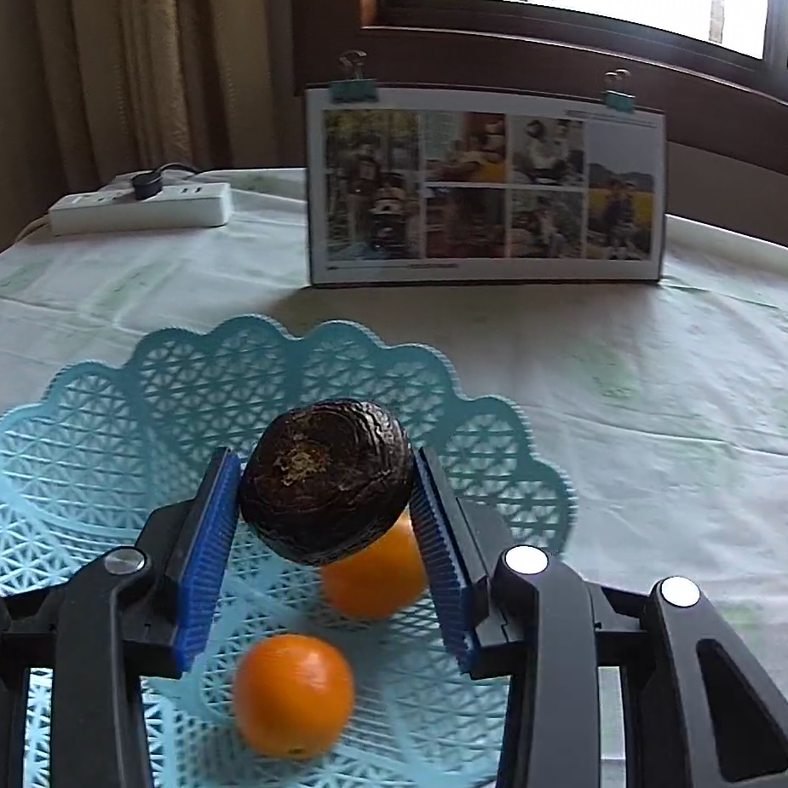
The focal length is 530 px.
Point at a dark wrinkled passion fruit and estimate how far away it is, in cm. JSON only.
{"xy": [328, 471], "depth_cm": 11.0}
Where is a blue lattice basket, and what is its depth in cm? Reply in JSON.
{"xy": [115, 444], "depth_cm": 21.6}
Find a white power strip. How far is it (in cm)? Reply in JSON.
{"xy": [181, 205], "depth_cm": 46.8}
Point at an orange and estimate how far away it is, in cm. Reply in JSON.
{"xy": [290, 687], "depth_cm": 12.4}
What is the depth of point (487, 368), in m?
0.296
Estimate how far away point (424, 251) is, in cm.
37.0
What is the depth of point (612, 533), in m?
0.196
